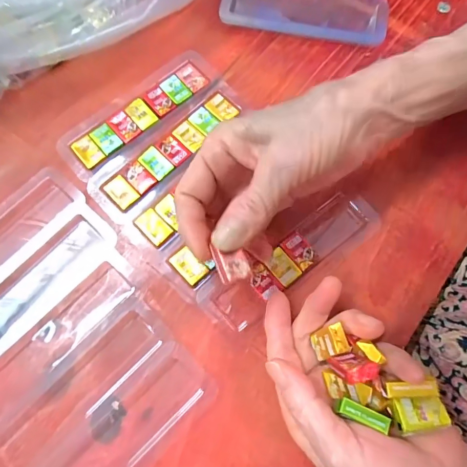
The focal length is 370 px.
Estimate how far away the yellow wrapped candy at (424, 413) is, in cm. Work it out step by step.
Opposite edges: (393, 416), (449, 416)
Real size ≈ 2.8 cm
Size in the image = 449 - 393 = 56 px
Distance = focal length · real size / size in the image = 370 · 2.8 / 56 = 18.5 cm
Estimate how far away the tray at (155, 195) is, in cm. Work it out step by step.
Opposite edges: (130, 93), (321, 261)
Real size ≈ 19.1 cm
Size in the image = √((321 - 130)² + (261 - 93)²) = 254 px
Distance = focal length · real size / size in the image = 370 · 19.1 / 254 = 27.8 cm
